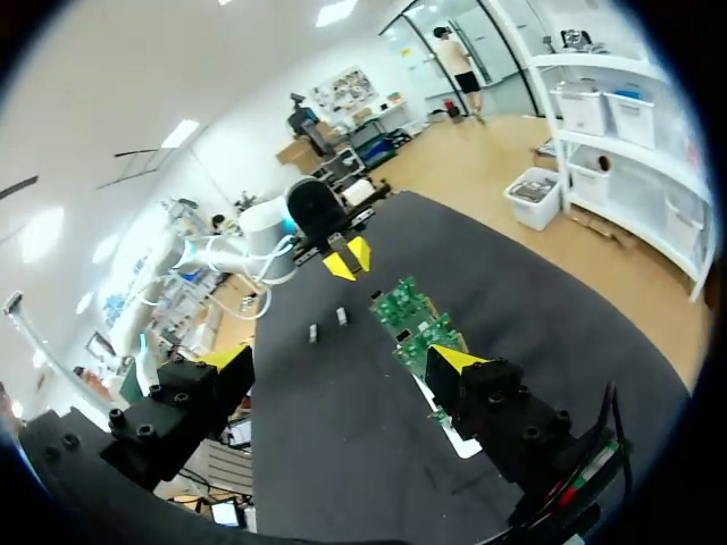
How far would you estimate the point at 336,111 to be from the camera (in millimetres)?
3245

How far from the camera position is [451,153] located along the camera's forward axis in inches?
98.49

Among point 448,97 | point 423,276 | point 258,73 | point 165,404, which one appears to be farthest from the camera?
point 448,97

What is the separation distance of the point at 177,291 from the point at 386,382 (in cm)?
402.1

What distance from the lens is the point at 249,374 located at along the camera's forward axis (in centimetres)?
9.6

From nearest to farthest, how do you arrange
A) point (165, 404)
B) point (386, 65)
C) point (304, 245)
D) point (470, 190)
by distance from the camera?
point (165, 404) → point (304, 245) → point (470, 190) → point (386, 65)

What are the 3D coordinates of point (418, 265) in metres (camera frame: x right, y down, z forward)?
(0.152, 0.001, 0.506)

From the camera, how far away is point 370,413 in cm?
32.2

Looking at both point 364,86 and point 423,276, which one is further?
point 364,86

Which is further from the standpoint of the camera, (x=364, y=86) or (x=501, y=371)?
(x=364, y=86)

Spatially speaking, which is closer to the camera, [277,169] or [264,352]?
[264,352]

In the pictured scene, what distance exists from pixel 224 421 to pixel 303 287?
66.8cm

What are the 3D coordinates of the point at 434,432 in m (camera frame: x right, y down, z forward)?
(0.114, 0.222, 0.246)

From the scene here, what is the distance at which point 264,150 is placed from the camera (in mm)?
3198

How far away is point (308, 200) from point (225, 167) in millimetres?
3655

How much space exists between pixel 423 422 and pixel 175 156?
14.081 ft

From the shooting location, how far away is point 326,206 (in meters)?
0.333

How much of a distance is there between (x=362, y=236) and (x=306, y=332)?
333 millimetres

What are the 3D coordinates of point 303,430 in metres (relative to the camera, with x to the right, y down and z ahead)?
(-0.082, 0.305, 0.357)

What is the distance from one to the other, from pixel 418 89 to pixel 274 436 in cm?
471.0

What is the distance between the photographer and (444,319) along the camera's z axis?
0.694 feet

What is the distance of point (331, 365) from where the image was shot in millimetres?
449

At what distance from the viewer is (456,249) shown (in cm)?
46.8
